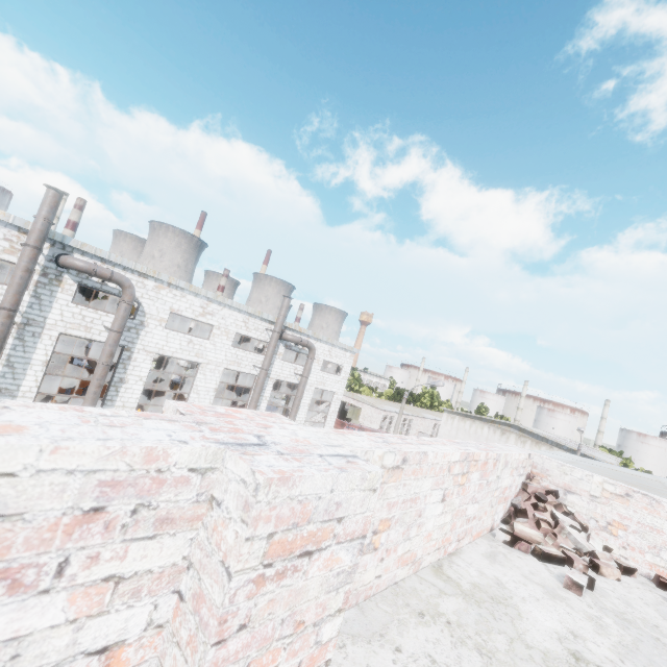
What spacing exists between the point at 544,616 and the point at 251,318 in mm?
22660

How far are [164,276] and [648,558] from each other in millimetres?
20668

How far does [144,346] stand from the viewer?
18797 mm

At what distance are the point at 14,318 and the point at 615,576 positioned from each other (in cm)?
1962

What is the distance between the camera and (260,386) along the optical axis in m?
23.4

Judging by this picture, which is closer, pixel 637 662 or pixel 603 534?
pixel 637 662

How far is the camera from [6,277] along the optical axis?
27.5 meters

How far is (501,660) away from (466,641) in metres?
0.17

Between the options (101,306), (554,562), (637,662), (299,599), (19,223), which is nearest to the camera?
(299,599)

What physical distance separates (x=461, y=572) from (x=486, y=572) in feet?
0.87

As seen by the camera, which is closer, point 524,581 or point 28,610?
point 28,610

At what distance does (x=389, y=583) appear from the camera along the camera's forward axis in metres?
1.92

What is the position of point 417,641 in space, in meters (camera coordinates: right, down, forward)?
(0.40, 1.46, 1.58)

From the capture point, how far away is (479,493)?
9.44 feet

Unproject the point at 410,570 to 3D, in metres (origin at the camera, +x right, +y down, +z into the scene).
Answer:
(0.48, 1.49, 2.10)

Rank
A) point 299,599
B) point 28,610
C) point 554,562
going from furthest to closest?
1. point 554,562
2. point 299,599
3. point 28,610

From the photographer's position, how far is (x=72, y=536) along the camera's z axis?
0.76 metres

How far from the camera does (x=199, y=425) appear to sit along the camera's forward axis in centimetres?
114

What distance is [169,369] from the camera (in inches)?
1494

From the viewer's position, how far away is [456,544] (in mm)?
2658

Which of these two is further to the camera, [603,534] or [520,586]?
[603,534]

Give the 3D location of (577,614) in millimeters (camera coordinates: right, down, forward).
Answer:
(1667, 1916, 2275)

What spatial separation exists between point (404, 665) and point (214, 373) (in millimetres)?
22257
